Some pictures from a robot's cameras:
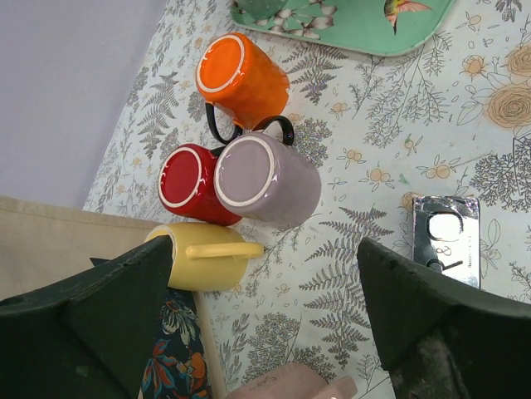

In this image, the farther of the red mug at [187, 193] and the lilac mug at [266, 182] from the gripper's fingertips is the red mug.
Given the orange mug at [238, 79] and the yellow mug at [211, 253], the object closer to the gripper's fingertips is the yellow mug.
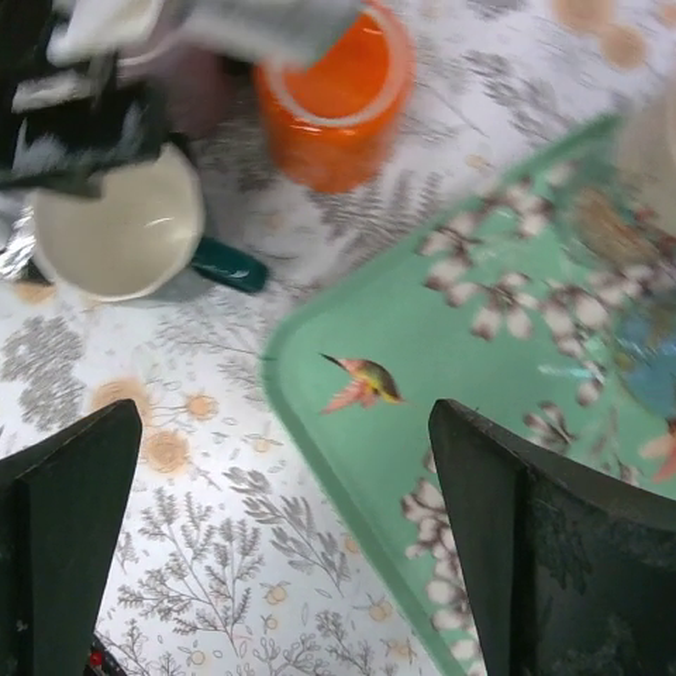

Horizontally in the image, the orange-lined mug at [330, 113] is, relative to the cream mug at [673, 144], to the left.
